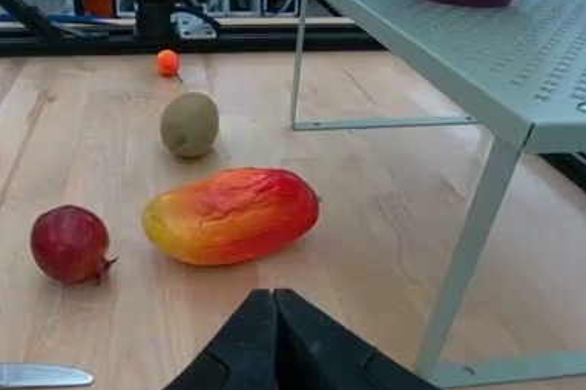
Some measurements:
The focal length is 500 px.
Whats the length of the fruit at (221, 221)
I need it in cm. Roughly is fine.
Looks like 11cm.
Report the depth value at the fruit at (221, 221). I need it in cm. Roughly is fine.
Roughly 32cm from the viewpoint.
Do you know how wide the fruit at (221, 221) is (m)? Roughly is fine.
The fruit at (221, 221): about 0.06m.
